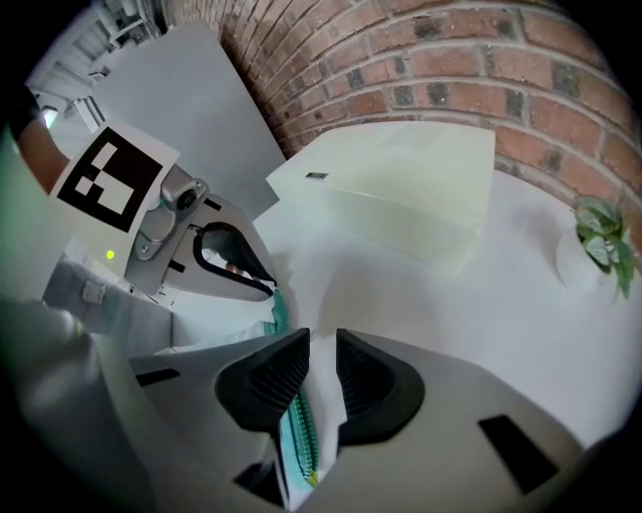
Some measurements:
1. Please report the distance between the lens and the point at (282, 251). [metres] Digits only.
0.204
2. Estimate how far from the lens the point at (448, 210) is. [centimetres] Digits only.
7.6
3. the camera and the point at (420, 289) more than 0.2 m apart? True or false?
false
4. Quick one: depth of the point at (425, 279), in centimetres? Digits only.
11.2
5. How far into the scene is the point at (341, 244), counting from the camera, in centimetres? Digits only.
17.0
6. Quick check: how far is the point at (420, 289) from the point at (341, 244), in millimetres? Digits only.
93
